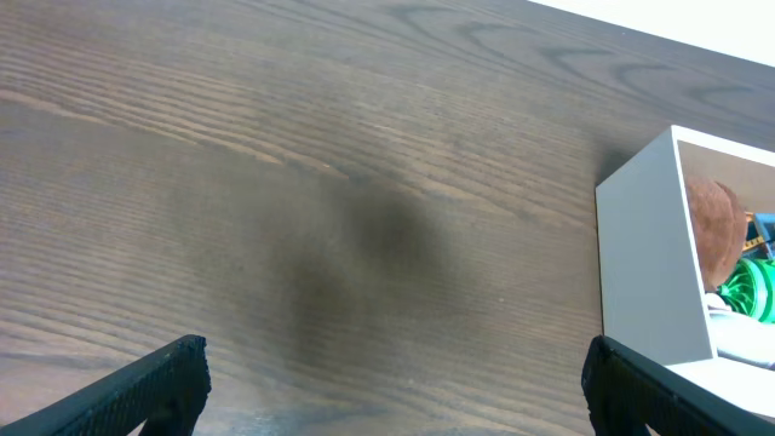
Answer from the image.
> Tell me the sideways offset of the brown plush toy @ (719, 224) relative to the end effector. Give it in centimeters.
Right 25.2 centimeters.
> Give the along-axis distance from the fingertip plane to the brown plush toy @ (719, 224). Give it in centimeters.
19.5 centimeters.
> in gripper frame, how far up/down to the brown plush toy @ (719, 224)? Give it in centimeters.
Down 6.3 centimeters.
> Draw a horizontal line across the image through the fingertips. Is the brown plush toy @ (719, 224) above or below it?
Above.
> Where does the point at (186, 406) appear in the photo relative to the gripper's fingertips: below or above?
Below.
